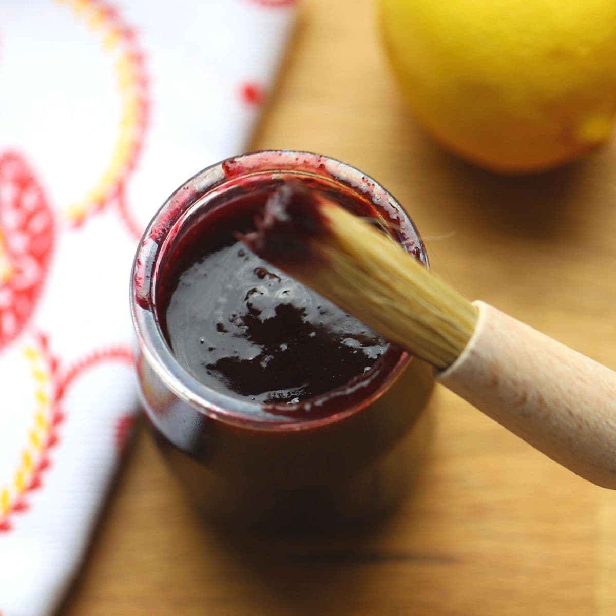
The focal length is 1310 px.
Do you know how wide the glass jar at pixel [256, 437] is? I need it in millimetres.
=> 59 mm
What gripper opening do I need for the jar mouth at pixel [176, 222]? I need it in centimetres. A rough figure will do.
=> 6 cm
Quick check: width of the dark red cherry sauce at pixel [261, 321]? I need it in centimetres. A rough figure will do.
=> 5 cm
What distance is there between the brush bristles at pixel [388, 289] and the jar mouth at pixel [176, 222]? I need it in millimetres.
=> 63 mm
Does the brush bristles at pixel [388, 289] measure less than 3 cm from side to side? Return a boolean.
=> true
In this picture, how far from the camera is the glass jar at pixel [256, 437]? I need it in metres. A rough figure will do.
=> 0.26 m
